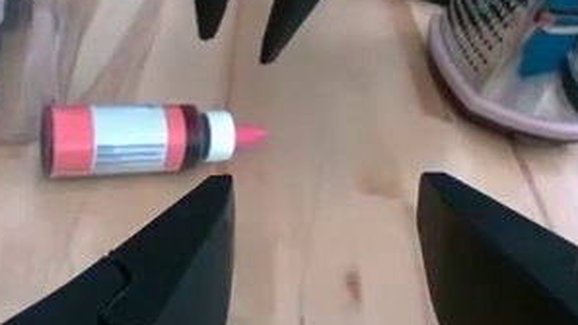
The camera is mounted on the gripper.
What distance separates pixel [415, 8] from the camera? Roughly 58.9 cm.
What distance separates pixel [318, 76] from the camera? Roughly 45.2 cm.
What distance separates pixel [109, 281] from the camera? Roughly 7.0 cm.
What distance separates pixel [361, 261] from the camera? Roughly 33.3 cm.
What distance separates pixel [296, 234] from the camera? Roughly 33.3 cm.
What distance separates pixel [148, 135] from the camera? Roughly 31.6 cm.
